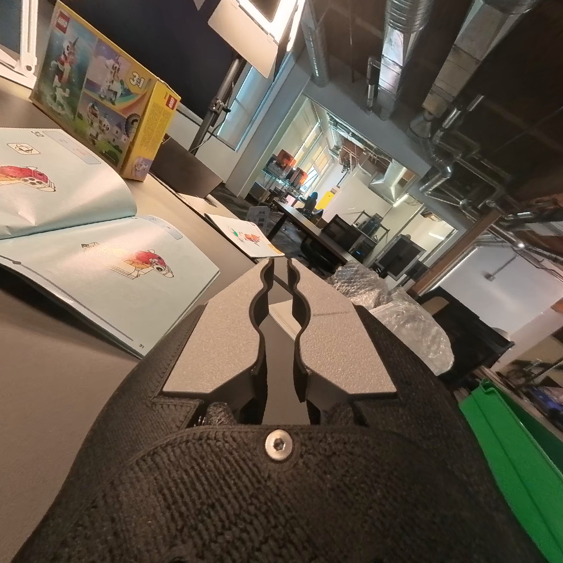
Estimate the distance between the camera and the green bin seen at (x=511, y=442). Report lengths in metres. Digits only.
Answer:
0.20
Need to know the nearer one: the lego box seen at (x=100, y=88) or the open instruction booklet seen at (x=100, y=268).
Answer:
open instruction booklet
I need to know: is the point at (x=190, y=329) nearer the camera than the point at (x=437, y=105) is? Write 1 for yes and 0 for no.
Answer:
1
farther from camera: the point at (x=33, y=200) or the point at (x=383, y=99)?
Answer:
point at (x=383, y=99)
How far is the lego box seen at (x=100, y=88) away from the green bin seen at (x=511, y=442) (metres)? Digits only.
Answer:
0.62
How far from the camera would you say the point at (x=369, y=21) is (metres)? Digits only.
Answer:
3.04
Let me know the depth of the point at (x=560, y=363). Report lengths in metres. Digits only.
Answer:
3.53
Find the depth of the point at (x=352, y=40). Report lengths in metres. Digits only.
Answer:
3.51
